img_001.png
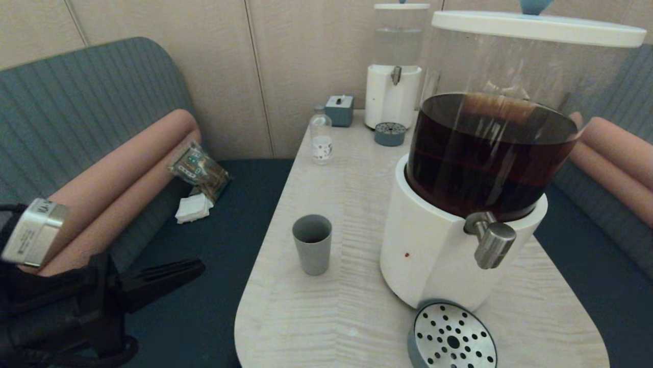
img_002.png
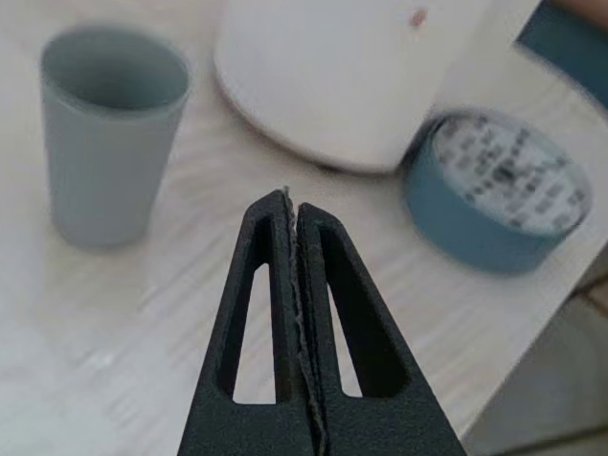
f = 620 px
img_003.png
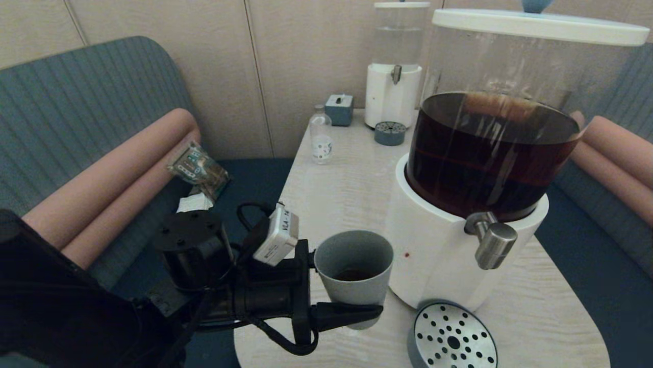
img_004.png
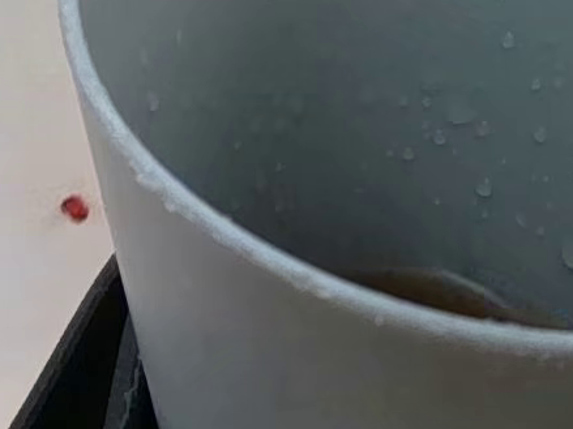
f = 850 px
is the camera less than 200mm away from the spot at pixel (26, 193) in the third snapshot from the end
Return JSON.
{"result": false}
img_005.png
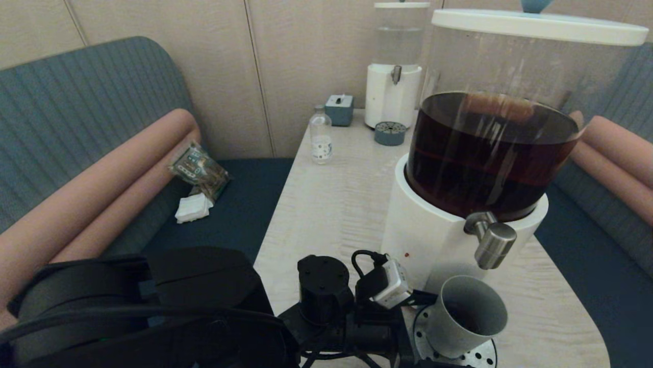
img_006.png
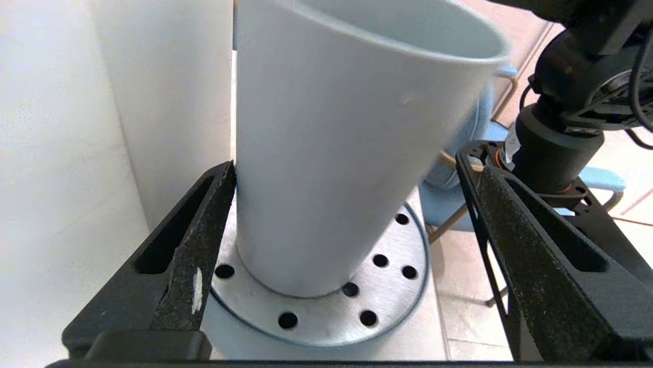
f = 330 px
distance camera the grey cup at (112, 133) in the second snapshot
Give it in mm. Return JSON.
{"result_mm": 295}
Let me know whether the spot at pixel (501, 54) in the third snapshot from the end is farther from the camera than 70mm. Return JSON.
{"result": true}
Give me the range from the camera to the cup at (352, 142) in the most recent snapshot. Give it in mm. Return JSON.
{"result_mm": 83}
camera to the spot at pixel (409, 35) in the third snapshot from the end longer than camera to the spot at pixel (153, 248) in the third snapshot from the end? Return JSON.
{"result": true}
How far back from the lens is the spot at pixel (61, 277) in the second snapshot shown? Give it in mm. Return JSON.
{"result_mm": 349}
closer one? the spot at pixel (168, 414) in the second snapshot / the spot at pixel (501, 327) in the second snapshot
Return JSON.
{"result": "spot at pixel (168, 414) in the second snapshot"}
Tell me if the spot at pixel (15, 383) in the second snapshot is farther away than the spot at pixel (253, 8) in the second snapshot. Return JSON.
{"result": false}
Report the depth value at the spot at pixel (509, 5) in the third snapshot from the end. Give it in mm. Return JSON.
{"result_mm": 103}
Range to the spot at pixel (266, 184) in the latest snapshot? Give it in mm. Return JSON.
{"result_mm": 104}
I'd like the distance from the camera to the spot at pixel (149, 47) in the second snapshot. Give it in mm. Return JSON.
{"result_mm": 339}
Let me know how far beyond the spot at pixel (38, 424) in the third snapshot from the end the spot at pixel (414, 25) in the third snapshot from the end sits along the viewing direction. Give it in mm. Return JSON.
{"result_mm": 22}
